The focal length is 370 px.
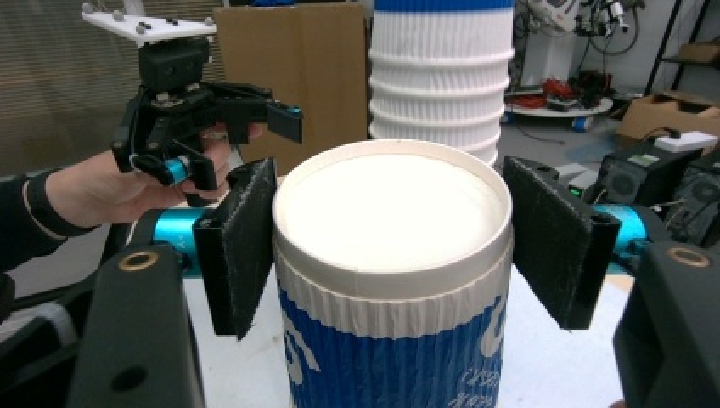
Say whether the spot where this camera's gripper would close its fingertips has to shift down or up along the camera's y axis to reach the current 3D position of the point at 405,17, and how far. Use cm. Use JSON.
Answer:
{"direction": "up", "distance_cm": 10.1}

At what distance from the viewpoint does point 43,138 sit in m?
2.067

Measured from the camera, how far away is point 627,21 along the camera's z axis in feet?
9.018

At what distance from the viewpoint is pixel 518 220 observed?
99mm

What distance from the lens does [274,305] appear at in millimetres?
419

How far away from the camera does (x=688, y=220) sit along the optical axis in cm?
138.1

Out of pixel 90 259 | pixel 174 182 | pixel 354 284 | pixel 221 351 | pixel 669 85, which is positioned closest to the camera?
pixel 354 284

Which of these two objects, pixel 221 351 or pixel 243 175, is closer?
pixel 243 175

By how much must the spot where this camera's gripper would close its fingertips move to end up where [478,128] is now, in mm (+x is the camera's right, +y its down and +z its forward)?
(55, -49, 86)

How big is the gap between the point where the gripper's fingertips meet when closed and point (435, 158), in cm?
2.8

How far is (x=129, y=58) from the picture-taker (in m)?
2.058

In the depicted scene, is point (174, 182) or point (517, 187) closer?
point (517, 187)

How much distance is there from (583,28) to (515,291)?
9.141ft

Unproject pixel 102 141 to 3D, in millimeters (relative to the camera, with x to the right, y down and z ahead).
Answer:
(-1556, -380, 2220)

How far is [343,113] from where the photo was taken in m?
2.045

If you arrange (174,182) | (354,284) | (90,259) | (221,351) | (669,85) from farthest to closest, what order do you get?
(669,85)
(90,259)
(221,351)
(174,182)
(354,284)

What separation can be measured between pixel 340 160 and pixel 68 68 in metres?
2.536

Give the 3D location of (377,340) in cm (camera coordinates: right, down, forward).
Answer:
(0.4, 2.9, 7.8)

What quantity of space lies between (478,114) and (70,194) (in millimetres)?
331

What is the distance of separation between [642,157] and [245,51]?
1.741 meters

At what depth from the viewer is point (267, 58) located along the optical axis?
5.866 ft

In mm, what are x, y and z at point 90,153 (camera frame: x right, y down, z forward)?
(-1629, -308, 2221)

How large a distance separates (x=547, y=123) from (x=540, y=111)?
248 millimetres

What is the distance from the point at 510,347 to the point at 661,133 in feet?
5.480

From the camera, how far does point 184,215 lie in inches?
3.40

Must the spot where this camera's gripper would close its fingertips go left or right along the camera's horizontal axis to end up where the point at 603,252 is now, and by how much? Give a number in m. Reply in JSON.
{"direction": "right", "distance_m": 0.040}

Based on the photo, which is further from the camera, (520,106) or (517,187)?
(520,106)
